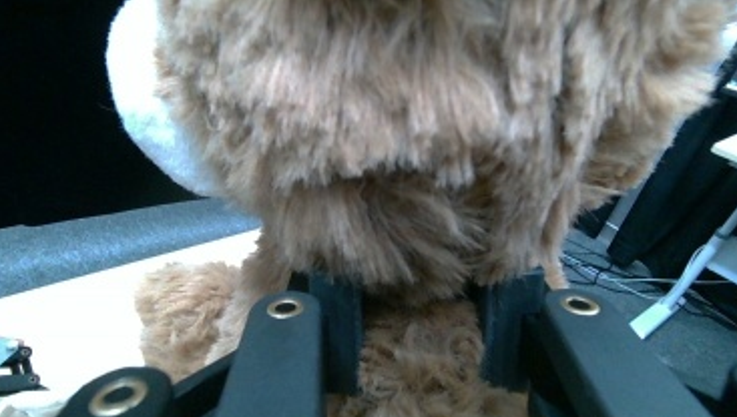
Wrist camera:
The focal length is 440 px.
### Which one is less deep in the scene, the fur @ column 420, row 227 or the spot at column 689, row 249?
the fur @ column 420, row 227

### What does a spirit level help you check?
A spirit level helps check whether a surface is perfectly horizontal or vertical.

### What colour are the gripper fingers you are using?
Black or very dark grey

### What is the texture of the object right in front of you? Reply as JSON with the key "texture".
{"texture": "furry"}

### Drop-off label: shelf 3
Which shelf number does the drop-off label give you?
The label gives shelf number 3.

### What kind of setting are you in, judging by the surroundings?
I'm indoors, in a room with a white tabletop, a grey carpet-like floor and dark curtain-like hangings.

